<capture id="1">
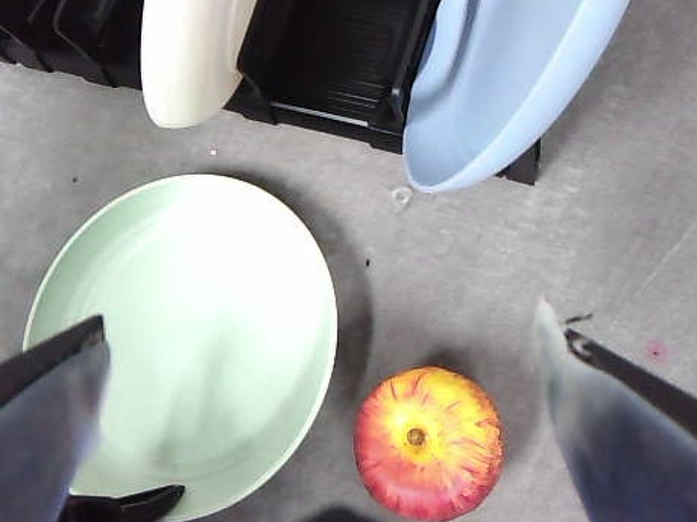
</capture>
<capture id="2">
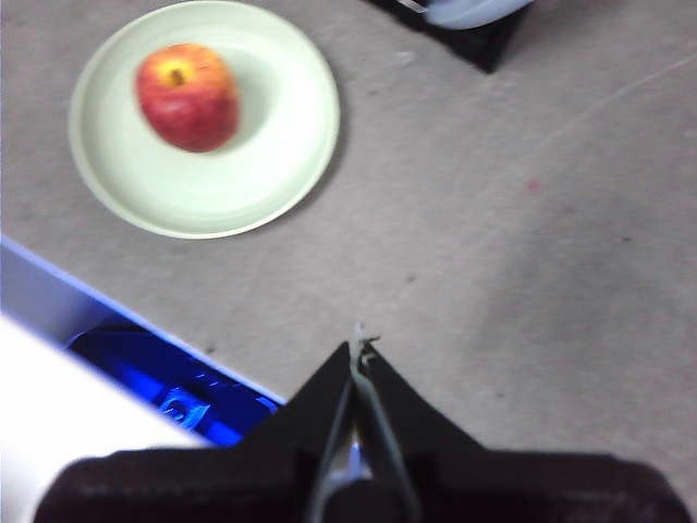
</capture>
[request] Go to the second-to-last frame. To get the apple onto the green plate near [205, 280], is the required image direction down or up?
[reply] Up.
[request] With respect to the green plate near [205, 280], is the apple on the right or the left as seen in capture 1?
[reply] Right.
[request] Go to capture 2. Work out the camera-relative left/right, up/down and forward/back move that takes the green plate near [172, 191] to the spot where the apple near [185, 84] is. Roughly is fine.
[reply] 3 centimeters to the right, 7 centimeters up, 5 centimeters back.
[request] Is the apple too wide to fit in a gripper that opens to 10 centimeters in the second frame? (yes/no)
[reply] No.
